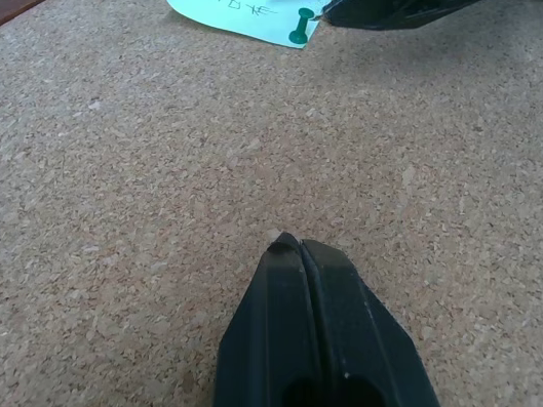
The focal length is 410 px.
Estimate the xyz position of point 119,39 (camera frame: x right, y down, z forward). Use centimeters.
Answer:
(-6.5, -7.0, 17.3)

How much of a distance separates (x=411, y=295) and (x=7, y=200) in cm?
11.7

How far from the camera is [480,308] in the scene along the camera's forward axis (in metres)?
0.098

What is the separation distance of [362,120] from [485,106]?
0.046 m

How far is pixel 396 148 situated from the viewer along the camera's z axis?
13.3 cm

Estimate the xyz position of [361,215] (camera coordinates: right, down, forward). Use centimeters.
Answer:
(2.6, 0.4, 11.5)

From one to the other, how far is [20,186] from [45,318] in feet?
0.156

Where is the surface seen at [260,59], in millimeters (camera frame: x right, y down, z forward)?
(-5, -58, 164)

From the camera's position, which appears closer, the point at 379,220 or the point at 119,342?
the point at 119,342

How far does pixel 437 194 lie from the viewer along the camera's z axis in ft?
0.396

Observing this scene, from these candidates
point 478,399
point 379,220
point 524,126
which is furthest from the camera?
point 524,126

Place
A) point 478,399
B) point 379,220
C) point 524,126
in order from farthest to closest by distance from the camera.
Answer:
point 524,126, point 379,220, point 478,399

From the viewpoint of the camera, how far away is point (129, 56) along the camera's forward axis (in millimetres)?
165

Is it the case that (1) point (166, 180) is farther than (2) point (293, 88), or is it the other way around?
(2) point (293, 88)

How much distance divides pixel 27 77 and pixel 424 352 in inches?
6.62

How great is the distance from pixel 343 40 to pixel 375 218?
0.094 metres

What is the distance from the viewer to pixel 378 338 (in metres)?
0.065

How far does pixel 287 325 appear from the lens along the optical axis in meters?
0.065

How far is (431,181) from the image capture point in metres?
0.124

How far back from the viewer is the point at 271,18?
0.600 feet

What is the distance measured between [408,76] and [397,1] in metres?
0.029

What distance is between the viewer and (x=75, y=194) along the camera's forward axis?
119 millimetres

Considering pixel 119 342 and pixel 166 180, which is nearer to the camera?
pixel 119 342
